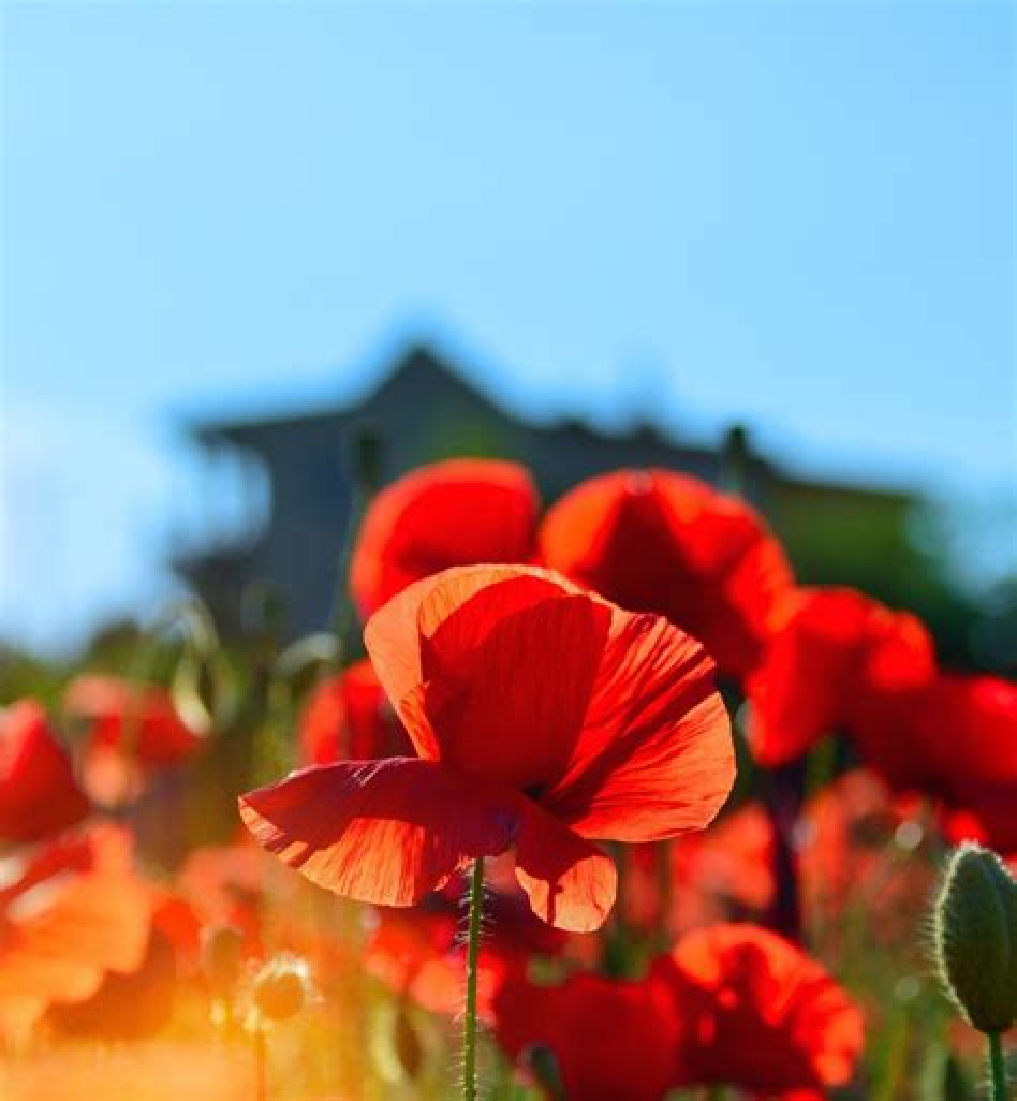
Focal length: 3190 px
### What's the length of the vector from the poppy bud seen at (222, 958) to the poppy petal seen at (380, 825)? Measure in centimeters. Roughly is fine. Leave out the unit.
8

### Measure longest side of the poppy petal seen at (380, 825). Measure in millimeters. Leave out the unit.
48

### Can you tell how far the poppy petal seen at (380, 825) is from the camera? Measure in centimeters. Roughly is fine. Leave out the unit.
56

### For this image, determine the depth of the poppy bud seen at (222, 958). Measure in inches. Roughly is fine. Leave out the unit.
25

